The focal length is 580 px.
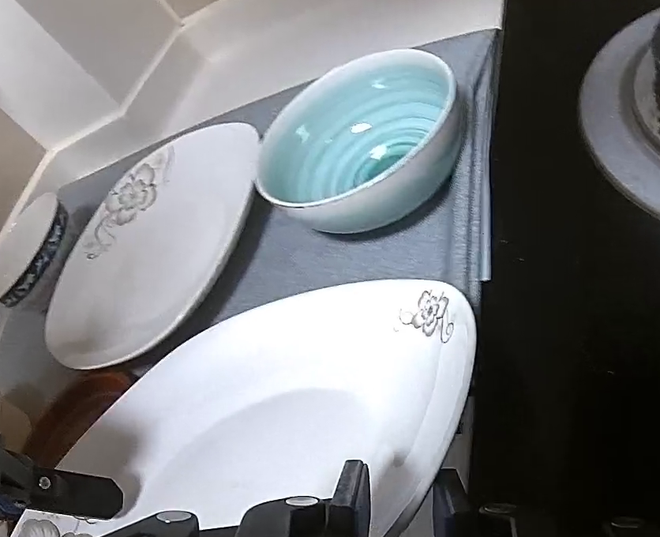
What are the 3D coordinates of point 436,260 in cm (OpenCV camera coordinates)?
(5.1, -0.4, 28.1)

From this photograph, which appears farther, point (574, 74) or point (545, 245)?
point (574, 74)

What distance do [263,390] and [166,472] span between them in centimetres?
5.1

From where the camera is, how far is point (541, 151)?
284mm

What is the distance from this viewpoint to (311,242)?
0.340 m

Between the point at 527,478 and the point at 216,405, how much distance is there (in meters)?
0.118

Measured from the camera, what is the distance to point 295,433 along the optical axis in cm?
18.3

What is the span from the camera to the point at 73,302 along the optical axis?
16.70 inches

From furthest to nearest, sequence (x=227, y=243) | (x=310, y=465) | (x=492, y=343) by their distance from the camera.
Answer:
(x=227, y=243), (x=492, y=343), (x=310, y=465)

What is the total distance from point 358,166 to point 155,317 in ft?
0.521

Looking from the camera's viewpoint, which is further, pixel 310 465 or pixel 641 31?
pixel 641 31

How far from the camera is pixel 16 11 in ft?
1.467

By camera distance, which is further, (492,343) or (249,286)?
(249,286)

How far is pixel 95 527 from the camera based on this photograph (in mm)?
195

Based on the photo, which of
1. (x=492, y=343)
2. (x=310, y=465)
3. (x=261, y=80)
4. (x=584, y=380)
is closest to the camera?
(x=310, y=465)

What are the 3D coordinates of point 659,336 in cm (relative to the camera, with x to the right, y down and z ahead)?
(12.5, 2.4, 19.9)

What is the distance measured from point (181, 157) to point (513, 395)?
330 mm

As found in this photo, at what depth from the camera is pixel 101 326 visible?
397 mm

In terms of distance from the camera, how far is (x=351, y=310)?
7.65 inches

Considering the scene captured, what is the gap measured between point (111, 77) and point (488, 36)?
36.1 cm

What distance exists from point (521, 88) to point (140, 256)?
11.49 inches

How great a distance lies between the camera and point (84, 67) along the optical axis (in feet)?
1.655

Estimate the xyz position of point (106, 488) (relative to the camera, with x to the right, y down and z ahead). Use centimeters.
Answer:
(-8.5, 7.9, 19.8)
